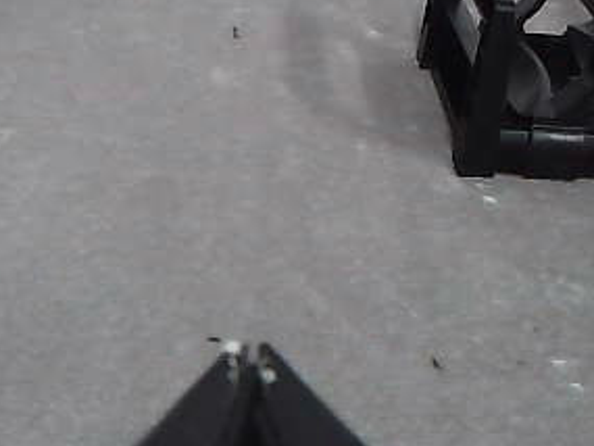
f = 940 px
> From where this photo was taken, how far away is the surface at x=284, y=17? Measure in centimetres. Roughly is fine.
Looks like 53 cm.
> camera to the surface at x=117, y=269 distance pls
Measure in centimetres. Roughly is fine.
33 cm or so.
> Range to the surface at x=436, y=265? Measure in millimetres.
355 mm, roughly.
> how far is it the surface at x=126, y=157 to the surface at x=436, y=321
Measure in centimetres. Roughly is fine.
Roughly 15 cm.
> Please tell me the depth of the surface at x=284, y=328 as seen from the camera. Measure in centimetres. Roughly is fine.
Somewhere near 32 cm.
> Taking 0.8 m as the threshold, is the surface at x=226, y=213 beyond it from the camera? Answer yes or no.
no
